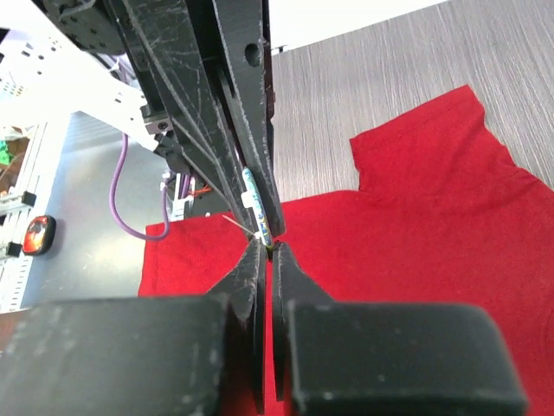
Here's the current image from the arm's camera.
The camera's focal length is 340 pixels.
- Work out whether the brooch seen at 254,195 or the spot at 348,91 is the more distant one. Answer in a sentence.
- Depth comparison of the brooch seen at 254,195 and the spot at 348,91: the farther is the spot at 348,91.
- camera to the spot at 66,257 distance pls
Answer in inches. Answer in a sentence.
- The estimated depth of the spot at 66,257 from the camera is 25.6 in.
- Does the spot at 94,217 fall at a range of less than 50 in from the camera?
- yes
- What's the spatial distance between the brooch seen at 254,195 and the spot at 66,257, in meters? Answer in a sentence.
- distance from the brooch seen at 254,195 to the spot at 66,257 is roughly 0.654 m
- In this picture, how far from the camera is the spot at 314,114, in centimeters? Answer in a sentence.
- Relative to the camera, the spot at 314,114 sits at a depth of 56.7 cm.
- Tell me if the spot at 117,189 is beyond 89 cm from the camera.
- no
